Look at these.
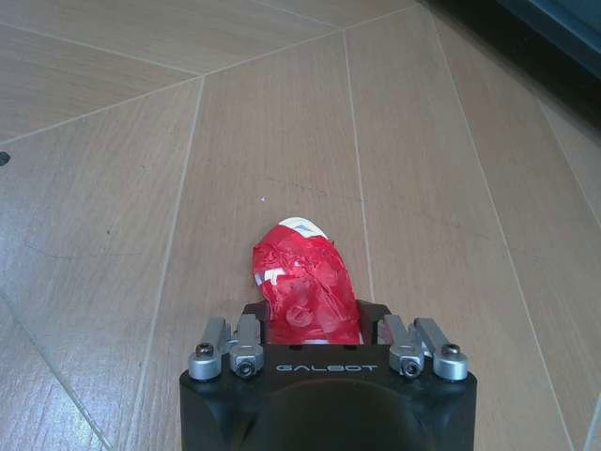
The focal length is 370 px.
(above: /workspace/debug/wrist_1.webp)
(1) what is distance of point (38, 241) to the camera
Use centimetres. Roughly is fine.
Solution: 22
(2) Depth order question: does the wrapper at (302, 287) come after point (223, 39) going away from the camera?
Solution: No.
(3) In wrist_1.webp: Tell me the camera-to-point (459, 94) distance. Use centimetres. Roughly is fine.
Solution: 43
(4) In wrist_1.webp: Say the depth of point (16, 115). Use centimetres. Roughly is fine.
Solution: 25
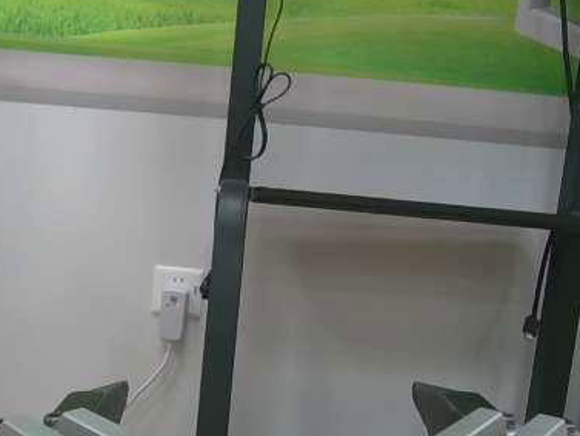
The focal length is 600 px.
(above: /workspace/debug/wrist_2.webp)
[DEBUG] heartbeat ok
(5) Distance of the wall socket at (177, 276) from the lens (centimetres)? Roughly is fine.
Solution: 102
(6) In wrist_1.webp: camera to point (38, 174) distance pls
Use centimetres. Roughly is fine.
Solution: 23
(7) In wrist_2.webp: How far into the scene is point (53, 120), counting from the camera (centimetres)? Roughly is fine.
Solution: 100
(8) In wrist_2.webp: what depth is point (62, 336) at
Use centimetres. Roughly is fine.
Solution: 103
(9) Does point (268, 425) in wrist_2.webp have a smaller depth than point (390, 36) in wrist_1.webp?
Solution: No.
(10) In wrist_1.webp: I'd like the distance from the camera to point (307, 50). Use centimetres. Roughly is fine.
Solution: 38
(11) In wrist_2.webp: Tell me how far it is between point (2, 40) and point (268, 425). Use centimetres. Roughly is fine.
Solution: 81
